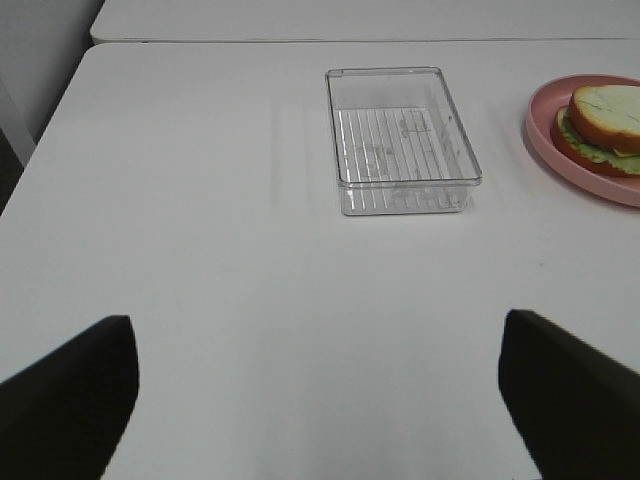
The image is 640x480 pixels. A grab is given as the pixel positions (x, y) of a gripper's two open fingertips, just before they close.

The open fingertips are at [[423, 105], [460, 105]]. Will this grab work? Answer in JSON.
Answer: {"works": false, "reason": "off_balance"}

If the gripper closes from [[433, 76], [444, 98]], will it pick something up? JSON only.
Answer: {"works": false, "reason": "finger_hits_object"}

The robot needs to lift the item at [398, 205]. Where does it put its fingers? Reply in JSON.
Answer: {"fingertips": [[423, 132], [469, 127]]}

